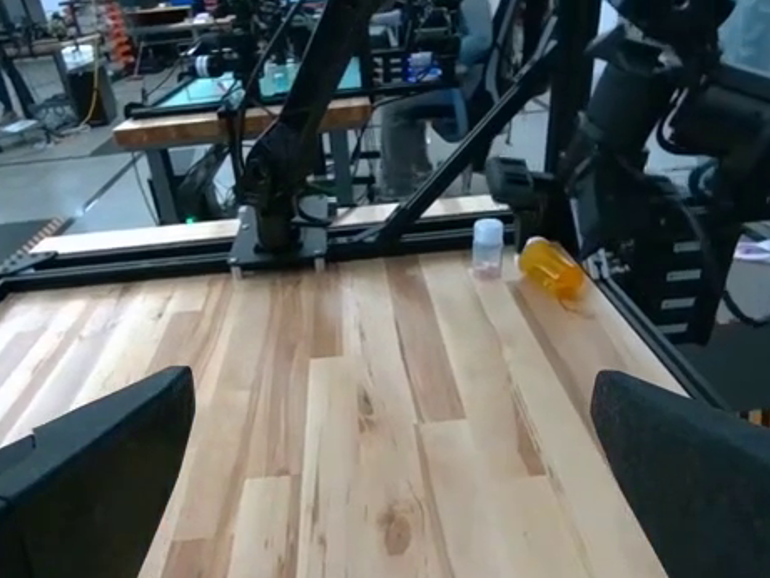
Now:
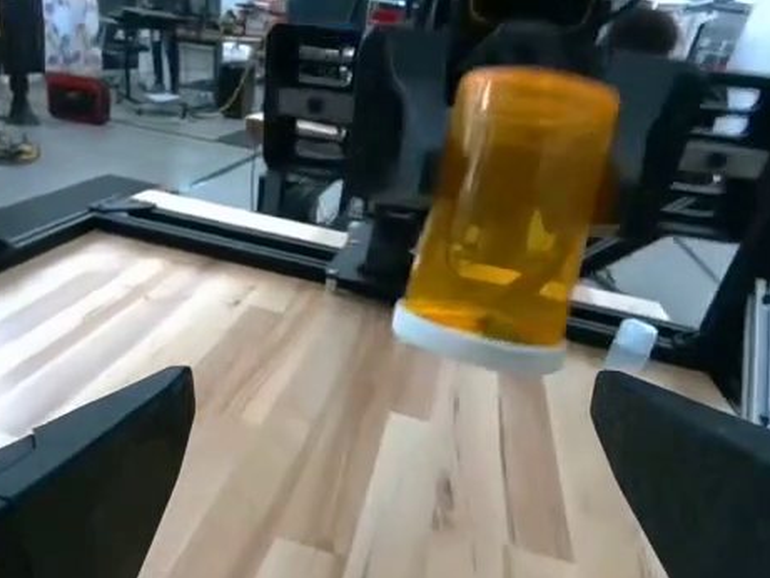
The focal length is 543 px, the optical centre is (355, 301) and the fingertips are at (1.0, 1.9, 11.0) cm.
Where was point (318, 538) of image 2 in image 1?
[276, 469]
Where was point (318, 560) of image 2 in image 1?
[280, 484]
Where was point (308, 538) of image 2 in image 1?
[269, 471]
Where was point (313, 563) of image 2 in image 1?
[277, 488]
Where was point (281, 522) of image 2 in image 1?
[246, 467]
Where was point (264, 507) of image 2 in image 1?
[231, 461]
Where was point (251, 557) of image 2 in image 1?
[231, 499]
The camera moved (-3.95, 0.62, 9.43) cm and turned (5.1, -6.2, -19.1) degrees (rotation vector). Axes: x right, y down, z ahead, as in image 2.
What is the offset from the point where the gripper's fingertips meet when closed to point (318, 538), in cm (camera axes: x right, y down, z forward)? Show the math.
In image 1: (276, 469)
Lens distortion: small
Corrected for the turn = (276, 469) rotated by (-5.1, 6.2, 19.1) degrees = (274, 493)
Parallax in y = 493 - 538 = -45 px
Pixels from centre = 493 - 301 = 192 px
Depth = (focal length * move down - pixels from centre * move ahead) / parallax = (543 * 0.62 - 192 * 9.43) / (-45) = (336.66 - 1810.56) / (-45) = -1473.9 / (-45) = 32.8 cm
Right of the camera = (x - centre x) * depth / focal length = (318 - 355) * 32.8 / 543 = -2.2 cm
Down from the camera = (y - centre y) * depth / focal length = (538 - 301) * 32.8 / 543 = 14.3 cm
From the fingertips = (right, down, depth) - fingertips = (-2.2, 14.3, 32.8) - (1.0, 1.9, 11.0) = (-3.2, 12.4, 21.8) cm
Between the fingers? no
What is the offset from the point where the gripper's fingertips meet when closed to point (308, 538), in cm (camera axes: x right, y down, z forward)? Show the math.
In image 1: (269, 471)
Lens distortion: small
Corrected for the turn = (269, 471) rotated by (-5.1, 6.2, 19.1) degrees = (266, 493)
Parallax in y = 493 - 538 = -45 px
Pixels from centre = 493 - 301 = 192 px
Depth = (focal length * move down - pixels from centre * move ahead) / parallax = (543 * 0.62 - 192 * 9.43) / (-45) = (336.66 - 1810.56) / (-45) = -1473.9 / (-45) = 32.8 cm
Right of the camera = (x - centre x) * depth / focal length = (308 - 355) * 32.8 / 543 = -2.8 cm
Down from the camera = (y - centre y) * depth / focal length = (538 - 301) * 32.8 / 543 = 14.3 cm
From the fingertips = (right, down, depth) - fingertips = (-2.8, 14.3, 32.8) - (1.0, 1.9, 11.0) = (-3.8, 12.4, 21.8) cm
Between the fingers? no
